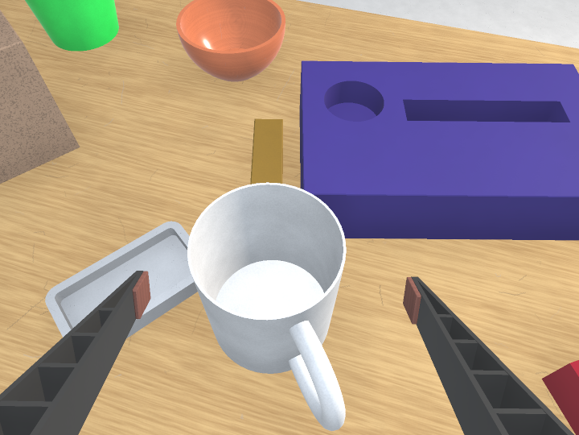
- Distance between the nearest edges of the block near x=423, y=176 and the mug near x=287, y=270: 21 millimeters
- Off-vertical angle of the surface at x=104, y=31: 8 deg
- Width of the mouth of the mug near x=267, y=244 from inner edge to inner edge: 69 millimeters
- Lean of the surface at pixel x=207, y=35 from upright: 33 deg
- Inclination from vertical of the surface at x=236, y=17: 23 deg
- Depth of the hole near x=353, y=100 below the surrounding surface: 20 millimeters
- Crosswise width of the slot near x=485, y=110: 21 millimeters
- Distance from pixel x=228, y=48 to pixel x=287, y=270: 237 millimeters
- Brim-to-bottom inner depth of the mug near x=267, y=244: 77 millimeters
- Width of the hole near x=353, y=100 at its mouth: 41 millimeters
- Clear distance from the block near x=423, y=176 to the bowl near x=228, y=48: 37 millimeters
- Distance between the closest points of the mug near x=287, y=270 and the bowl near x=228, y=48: 159 millimeters
